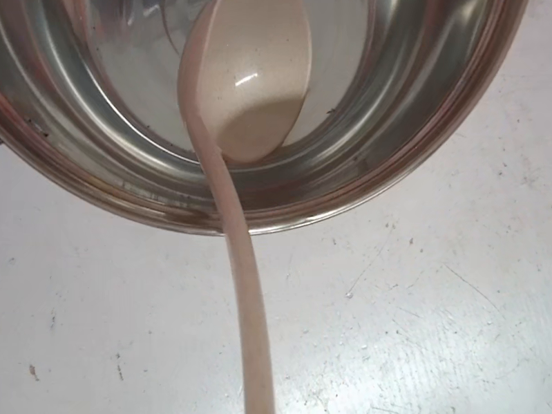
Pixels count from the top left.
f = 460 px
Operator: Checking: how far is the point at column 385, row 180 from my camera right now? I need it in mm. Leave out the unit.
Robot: 200
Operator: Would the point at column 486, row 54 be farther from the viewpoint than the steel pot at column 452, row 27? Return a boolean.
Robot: False
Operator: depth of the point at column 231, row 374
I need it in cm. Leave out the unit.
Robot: 31.3
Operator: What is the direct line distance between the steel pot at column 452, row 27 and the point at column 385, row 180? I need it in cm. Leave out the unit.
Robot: 9.8
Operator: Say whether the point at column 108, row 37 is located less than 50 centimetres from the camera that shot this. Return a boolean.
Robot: True
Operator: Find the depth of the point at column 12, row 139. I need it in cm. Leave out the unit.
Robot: 18.2
